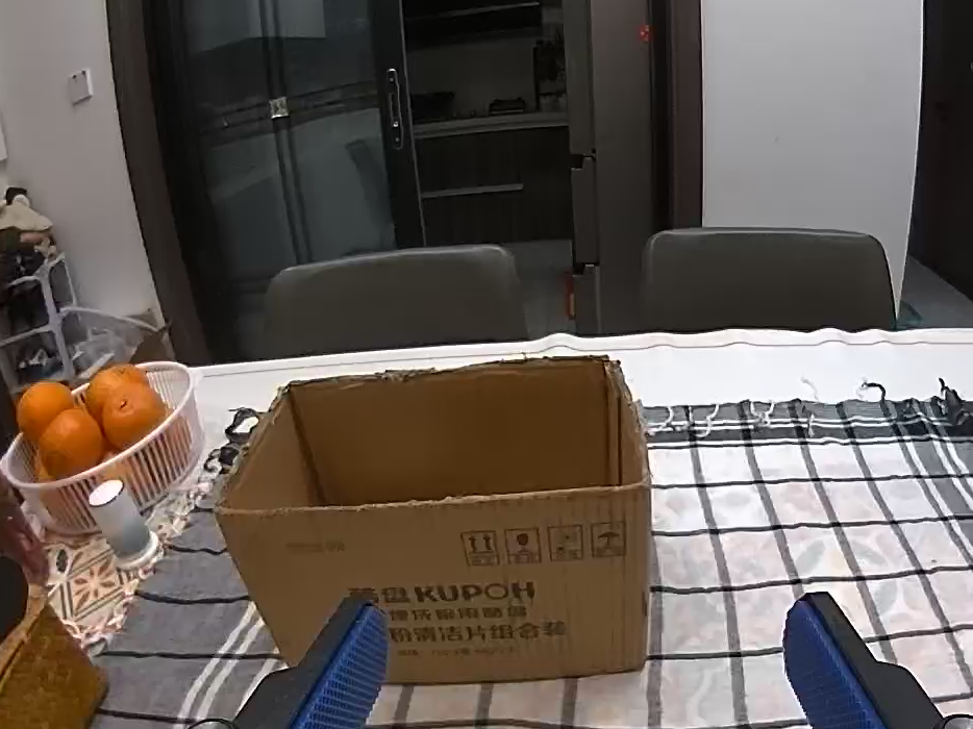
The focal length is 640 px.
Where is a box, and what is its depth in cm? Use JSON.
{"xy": [459, 519], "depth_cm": 30.2}
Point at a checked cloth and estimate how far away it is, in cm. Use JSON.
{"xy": [834, 550], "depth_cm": 46.2}
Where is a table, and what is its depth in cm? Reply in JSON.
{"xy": [937, 352], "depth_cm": 74.2}
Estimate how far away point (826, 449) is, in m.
0.576
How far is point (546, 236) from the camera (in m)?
3.468
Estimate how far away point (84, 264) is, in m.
1.473
